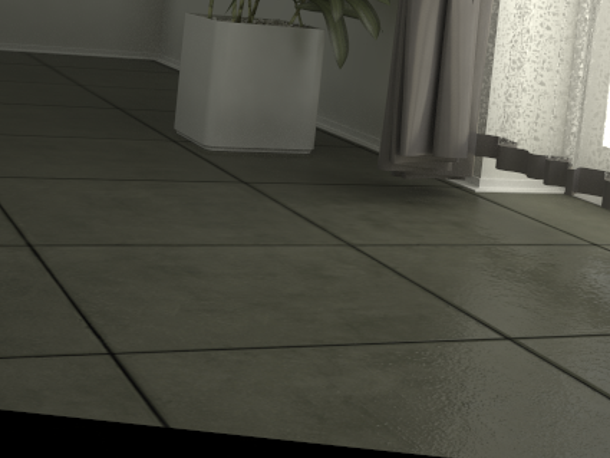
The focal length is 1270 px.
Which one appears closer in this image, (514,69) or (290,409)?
(290,409)

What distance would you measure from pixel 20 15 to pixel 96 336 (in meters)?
4.14

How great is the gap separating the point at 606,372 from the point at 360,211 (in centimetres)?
106

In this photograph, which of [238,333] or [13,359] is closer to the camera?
[13,359]

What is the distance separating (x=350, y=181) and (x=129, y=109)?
3.86ft

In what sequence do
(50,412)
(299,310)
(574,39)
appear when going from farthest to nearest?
(574,39) > (299,310) > (50,412)

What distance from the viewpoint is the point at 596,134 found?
2.72m

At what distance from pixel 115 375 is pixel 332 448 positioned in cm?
31

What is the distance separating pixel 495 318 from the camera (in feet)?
6.86

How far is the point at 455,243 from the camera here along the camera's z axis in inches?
103

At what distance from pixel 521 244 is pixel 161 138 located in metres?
1.30

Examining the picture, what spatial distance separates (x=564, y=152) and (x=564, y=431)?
4.30 ft

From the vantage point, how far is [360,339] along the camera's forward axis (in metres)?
1.91

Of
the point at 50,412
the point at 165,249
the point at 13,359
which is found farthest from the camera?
the point at 165,249

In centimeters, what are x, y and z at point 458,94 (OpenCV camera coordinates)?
(36, -31, 294)

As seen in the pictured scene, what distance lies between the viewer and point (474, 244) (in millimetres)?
2620

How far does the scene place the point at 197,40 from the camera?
140 inches

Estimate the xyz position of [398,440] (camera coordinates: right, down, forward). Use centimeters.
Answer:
(11, 24, 153)

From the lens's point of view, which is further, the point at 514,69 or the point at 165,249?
the point at 514,69

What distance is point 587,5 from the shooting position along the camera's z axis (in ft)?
9.03

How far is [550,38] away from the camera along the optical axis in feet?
9.34

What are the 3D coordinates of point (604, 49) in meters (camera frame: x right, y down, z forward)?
(0.64, -0.38, 2.67)

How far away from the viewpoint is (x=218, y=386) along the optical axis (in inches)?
65.1
